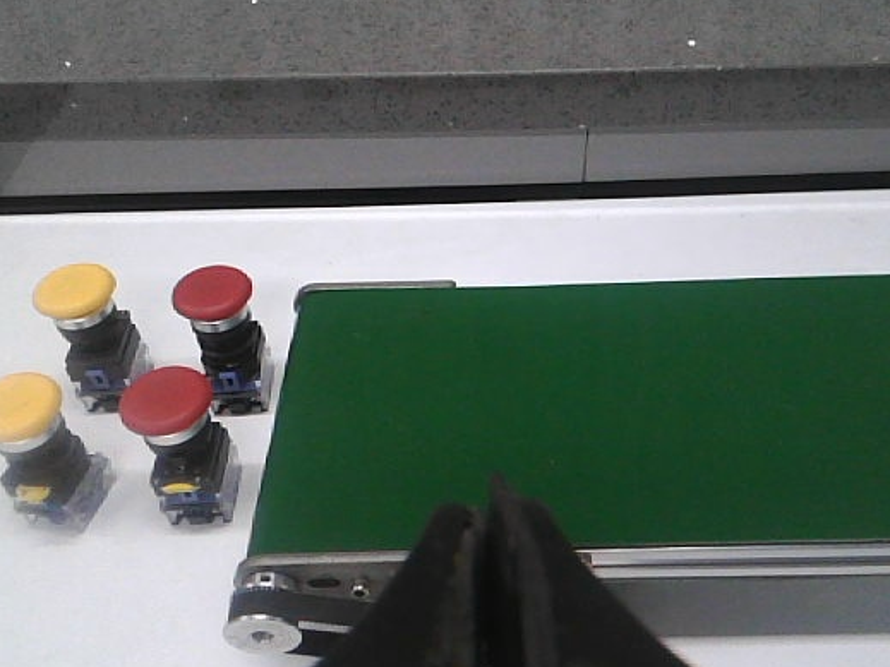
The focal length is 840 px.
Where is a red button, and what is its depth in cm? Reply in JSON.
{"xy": [211, 294], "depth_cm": 41.0}
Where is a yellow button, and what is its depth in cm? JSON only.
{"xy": [18, 408], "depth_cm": 36.1}
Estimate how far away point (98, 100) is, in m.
0.525
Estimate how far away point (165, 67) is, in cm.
52.2
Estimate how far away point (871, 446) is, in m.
0.342
